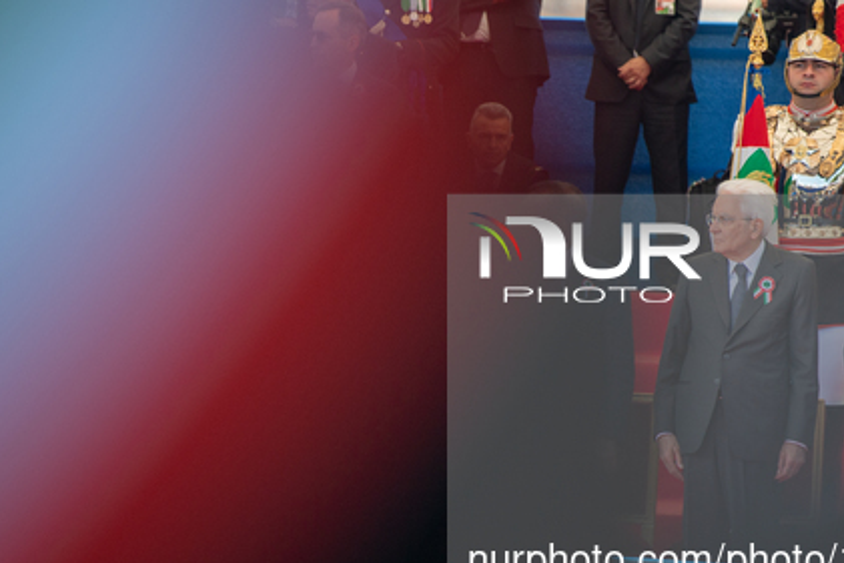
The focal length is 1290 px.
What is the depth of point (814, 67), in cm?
432.4
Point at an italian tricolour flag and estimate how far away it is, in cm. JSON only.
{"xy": [754, 147], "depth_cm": 420.2}
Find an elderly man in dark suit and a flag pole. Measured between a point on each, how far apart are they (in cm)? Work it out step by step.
Elderly man in dark suit: pixel (738, 373), depth ≈ 400.4 cm
Flag pole: pixel (758, 83), depth ≈ 438.7 cm
Gap in the image plane ≈ 100.3 cm
Depth gap = 438.7 - 400.4 = 38.3 cm
Straight-line distance = sqrt(gap in the image plane^2 + depth gap^2) = sqrt(100.3^2 + 38.3^2) = 107.4 cm
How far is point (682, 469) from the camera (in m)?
4.010
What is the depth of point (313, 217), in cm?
365.0
